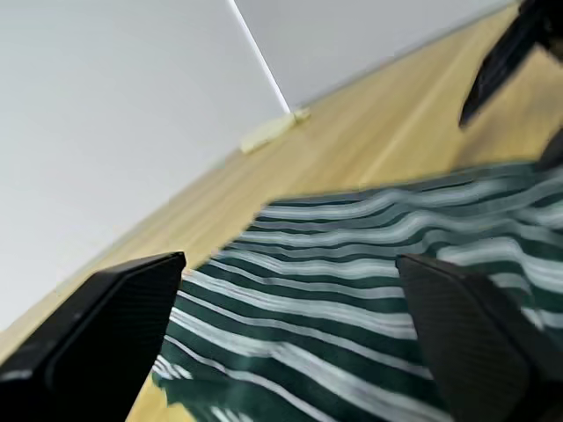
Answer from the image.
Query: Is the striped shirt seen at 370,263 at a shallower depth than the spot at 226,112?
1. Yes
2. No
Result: 1
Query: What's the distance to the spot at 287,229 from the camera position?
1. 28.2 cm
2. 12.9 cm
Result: 1
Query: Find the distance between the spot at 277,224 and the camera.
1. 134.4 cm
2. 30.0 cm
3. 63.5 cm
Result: 2
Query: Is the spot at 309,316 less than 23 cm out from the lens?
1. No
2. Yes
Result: 2
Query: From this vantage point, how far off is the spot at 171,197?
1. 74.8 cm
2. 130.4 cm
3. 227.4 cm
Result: 1
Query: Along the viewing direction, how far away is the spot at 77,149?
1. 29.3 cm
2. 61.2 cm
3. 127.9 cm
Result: 2
